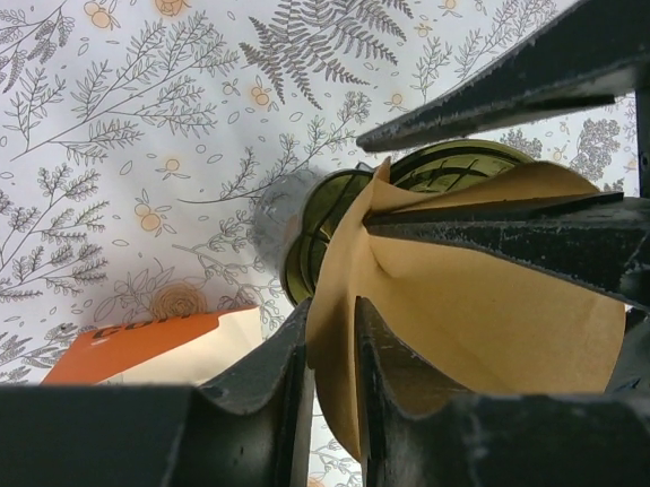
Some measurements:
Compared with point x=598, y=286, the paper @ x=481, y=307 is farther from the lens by nine centimetres.
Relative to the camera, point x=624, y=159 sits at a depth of forty-three centimetres.
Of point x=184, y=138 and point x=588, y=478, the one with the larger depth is point x=184, y=138.
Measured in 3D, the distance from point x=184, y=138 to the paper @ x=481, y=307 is twenty-three centimetres.
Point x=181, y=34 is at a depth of thirty centimetres.
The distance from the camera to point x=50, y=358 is thirty centimetres.
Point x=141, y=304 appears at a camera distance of thirty-two centimetres.
